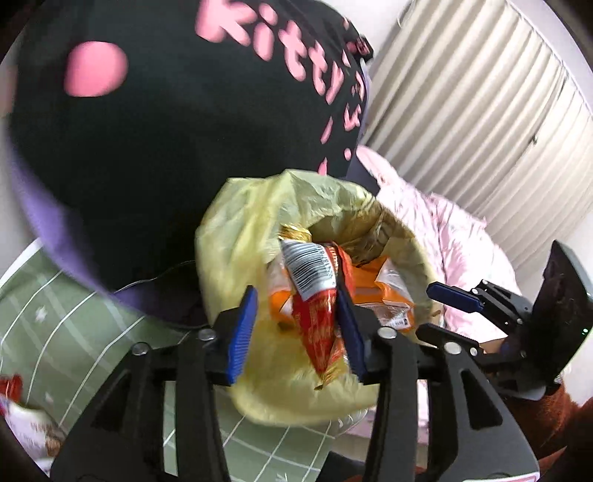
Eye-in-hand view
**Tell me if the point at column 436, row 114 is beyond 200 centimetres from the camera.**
No.

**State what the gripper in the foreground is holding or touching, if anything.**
The gripper appears to be holding a shiny red wrapper with a barcode on it.

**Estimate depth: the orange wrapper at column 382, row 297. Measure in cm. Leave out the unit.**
20.4

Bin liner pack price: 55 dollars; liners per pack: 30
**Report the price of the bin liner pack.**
55 dollars

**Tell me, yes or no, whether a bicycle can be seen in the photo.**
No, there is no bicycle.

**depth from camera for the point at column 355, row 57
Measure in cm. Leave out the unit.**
65.4

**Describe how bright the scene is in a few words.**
Fairly bright and well lit

